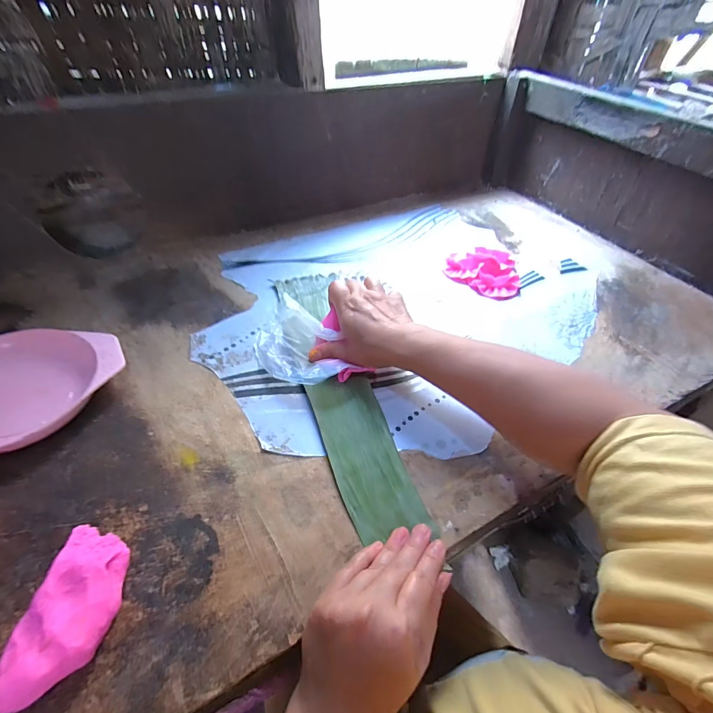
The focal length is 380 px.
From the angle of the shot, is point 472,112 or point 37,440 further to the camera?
point 472,112

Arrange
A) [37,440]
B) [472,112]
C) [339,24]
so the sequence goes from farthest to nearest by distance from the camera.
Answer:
[339,24] → [472,112] → [37,440]

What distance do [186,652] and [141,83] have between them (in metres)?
0.733

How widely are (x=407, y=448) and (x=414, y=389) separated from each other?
7.7 cm

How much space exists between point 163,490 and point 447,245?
0.509 m

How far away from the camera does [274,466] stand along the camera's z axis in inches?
13.57

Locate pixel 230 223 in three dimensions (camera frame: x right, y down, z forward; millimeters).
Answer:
(-193, -202, 604)

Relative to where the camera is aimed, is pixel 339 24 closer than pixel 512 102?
No

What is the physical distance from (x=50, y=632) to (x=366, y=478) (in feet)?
0.746

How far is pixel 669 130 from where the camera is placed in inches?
20.28

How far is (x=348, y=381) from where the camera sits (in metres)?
0.409

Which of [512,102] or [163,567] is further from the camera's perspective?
[512,102]

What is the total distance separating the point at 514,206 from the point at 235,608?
750 mm

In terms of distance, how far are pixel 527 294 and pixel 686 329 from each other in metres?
0.196

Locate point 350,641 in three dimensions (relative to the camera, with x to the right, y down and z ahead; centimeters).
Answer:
(-0.3, 17.0, 22.1)

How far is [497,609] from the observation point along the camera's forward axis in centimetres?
91.9

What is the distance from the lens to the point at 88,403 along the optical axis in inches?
14.57

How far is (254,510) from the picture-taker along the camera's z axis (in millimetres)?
315

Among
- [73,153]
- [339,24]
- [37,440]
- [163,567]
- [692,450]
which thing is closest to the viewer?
[692,450]

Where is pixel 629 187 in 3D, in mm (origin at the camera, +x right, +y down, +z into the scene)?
(417, -255, 593)

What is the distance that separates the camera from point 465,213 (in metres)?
0.701

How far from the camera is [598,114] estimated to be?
594 mm

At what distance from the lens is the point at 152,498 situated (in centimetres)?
31.9
